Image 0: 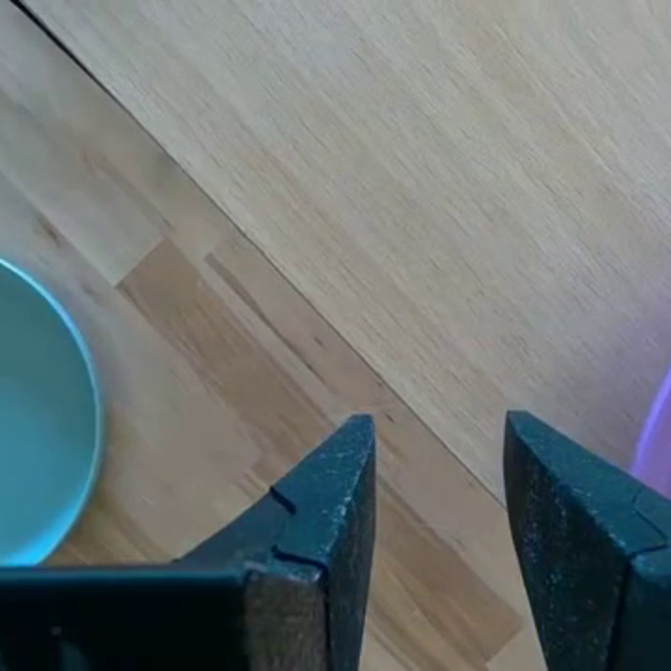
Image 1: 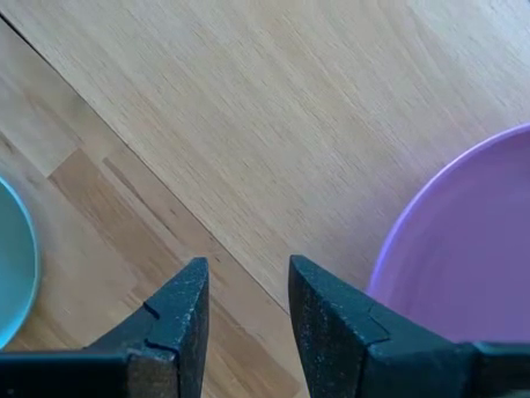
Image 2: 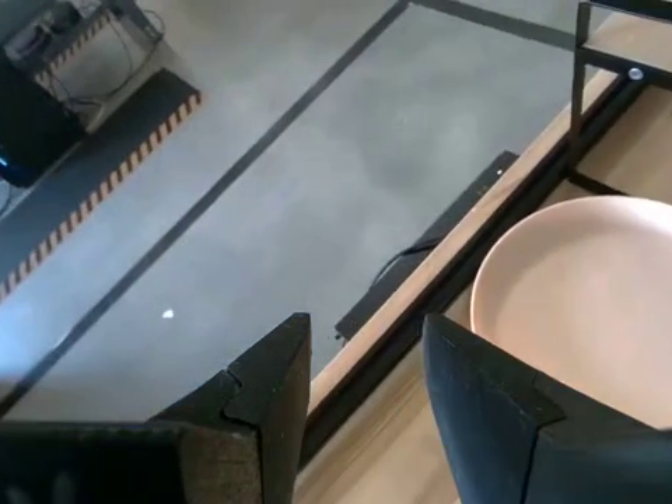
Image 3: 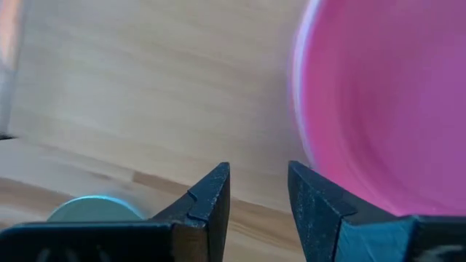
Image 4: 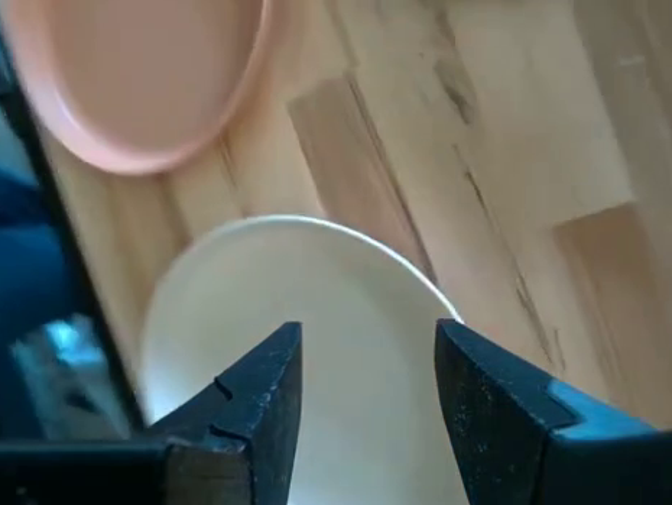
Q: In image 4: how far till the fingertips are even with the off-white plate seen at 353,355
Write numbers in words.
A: one hundred twenty-five millimetres
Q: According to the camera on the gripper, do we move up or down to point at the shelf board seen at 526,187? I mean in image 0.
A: up
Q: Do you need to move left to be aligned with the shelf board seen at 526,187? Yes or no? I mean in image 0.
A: no
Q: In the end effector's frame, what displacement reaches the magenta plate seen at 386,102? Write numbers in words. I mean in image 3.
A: eighty-eight millimetres to the right / twenty millimetres up / fifty-six millimetres forward
